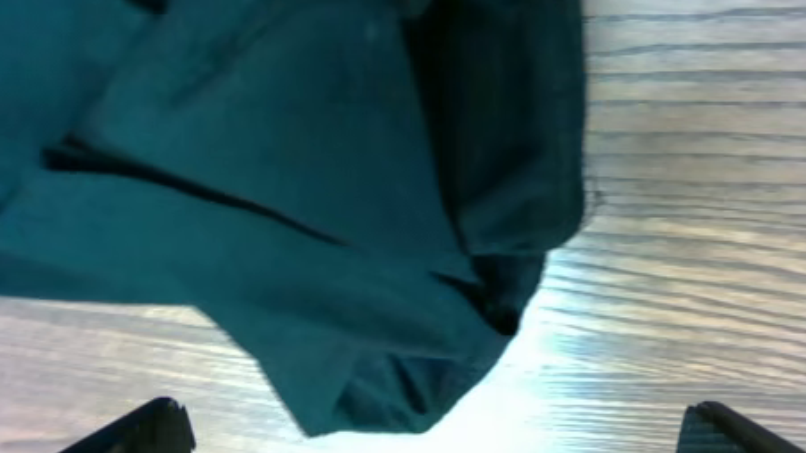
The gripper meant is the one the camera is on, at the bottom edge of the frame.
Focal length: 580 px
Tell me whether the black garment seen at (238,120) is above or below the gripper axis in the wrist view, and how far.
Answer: 21mm up
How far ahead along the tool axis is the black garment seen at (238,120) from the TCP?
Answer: 116mm
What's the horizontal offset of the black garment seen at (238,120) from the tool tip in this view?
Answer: 66mm to the left
